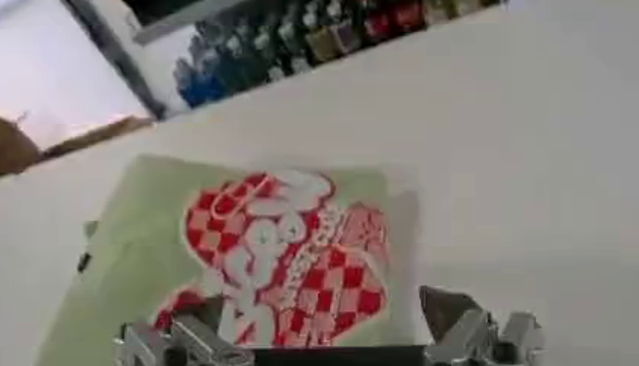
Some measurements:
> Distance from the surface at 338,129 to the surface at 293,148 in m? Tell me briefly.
The distance is about 0.042 metres.
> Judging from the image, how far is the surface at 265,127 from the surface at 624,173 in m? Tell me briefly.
It's about 0.303 metres.
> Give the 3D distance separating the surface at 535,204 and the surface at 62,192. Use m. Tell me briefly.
0.536 metres
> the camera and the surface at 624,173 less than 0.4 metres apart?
yep
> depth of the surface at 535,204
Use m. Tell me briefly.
Its depth is about 0.267 metres.
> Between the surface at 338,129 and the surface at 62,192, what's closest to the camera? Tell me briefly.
The surface at 338,129 is closer.
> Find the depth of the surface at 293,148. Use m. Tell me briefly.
Roughly 0.422 metres from the viewpoint.
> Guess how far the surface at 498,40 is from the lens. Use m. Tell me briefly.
0.395 metres.
